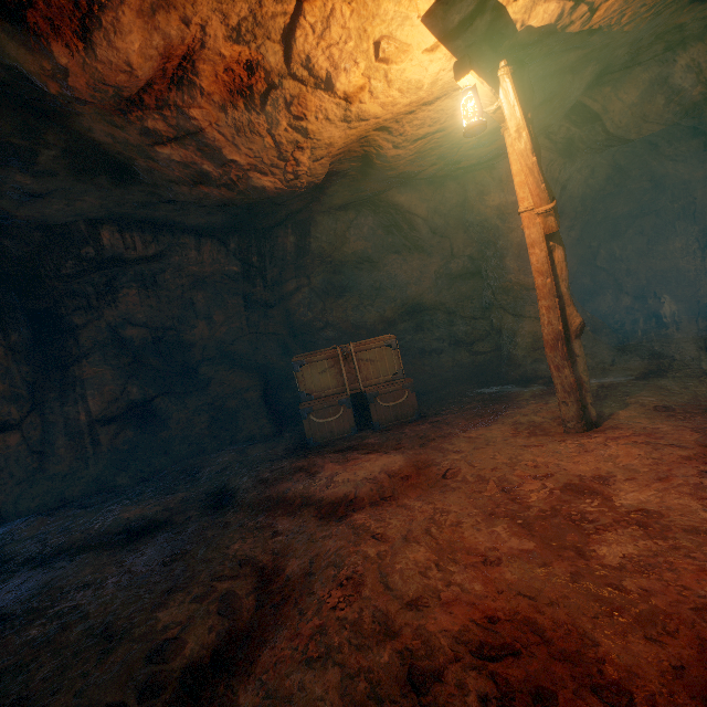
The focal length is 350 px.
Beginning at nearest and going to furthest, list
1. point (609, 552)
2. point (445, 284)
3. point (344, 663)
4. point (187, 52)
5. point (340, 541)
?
point (344, 663), point (609, 552), point (340, 541), point (187, 52), point (445, 284)

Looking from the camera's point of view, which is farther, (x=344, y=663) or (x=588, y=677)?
(x=344, y=663)

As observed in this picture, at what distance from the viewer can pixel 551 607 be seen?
2.00m

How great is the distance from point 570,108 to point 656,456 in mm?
6606

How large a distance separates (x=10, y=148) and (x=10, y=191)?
1.15m

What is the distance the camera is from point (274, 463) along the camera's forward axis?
5.81 meters

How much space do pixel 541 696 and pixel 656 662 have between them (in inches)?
22.7

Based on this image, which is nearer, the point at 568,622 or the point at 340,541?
the point at 568,622

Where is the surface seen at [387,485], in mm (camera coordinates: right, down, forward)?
(398, 1559, 4176)

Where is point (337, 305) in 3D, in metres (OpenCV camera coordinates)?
(-0.47, -1.42, 10.41)

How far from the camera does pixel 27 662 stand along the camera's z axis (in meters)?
2.36

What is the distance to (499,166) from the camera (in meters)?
7.68

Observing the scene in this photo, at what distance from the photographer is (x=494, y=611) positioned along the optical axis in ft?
6.66

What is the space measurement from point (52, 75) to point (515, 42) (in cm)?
465

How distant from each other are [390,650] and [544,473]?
2.48 meters

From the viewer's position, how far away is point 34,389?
6867 mm

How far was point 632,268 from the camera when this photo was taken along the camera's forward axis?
13867mm

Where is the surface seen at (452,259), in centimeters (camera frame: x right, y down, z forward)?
(272, -259, 971)

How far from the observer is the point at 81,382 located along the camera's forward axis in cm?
739

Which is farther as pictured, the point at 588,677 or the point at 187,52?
the point at 187,52

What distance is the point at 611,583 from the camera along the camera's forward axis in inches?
82.2

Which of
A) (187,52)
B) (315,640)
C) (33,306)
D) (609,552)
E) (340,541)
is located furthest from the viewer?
(33,306)

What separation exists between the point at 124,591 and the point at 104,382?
18.9ft
